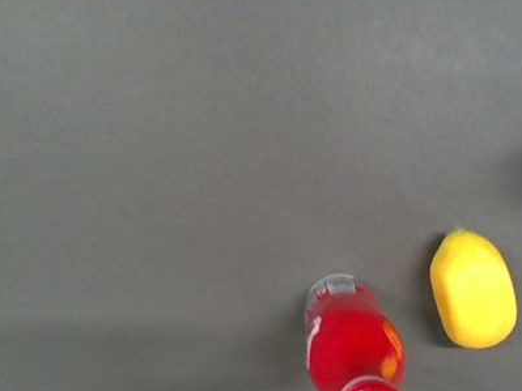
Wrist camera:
Which half, bottom or top, does the yellow lemon occupy after the frame is given a three-quarter turn anticlockwise?
(a) bottom
(b) top
a
If the yellow lemon were slid straight up to the top edge of the photo, would it still be in the left half?
(a) yes
(b) no
b
